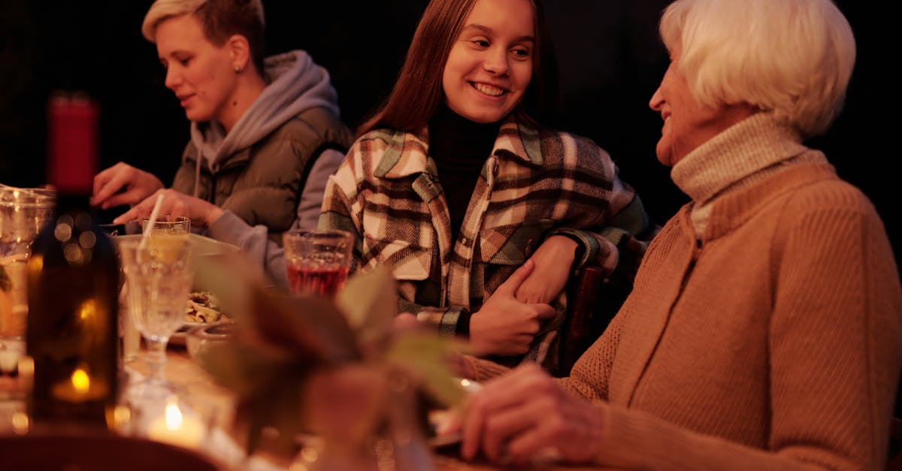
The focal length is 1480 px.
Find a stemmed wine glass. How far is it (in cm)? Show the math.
Pixel: (157, 299)
Opposite edges: (155, 396), (157, 237)
Span in pixels = sqrt((157 - 155)^2 + (396 - 237)^2) = 159 px
Actual span ≈ 16.3 cm
Distance from the camera = focal length * actual span / span in pixels = 1480 * 16.3 / 159 = 151.7 cm
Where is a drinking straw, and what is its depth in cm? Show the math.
Pixel: (150, 221)
Opposite edges: (140, 249), (161, 193)
Span in pixels = sqrt((161 - 140)^2 + (249 - 193)^2) = 60 px
Actual span ≈ 6.6 cm
Distance from the camera = focal length * actual span / span in pixels = 1480 * 6.6 / 60 = 162.8 cm
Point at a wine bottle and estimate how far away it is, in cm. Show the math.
Pixel: (74, 282)
Opposite edges: (71, 95), (74, 423)
Span in pixels = sqrt((74 - 71)^2 + (423 - 95)^2) = 328 px
Actual span ≈ 30.6 cm
Distance from the camera = focal length * actual span / span in pixels = 1480 * 30.6 / 328 = 138.1 cm
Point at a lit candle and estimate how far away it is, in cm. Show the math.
Pixel: (177, 427)
Opposite edges: (150, 422), (203, 434)
Span in pixels = sqrt((203 - 150)^2 + (434 - 422)^2) = 54 px
Actual span ≈ 5.2 cm
Distance from the camera = focal length * actual span / span in pixels = 1480 * 5.2 / 54 = 142.5 cm
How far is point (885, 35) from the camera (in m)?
2.55
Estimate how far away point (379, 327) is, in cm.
117.2
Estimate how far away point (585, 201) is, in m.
2.30
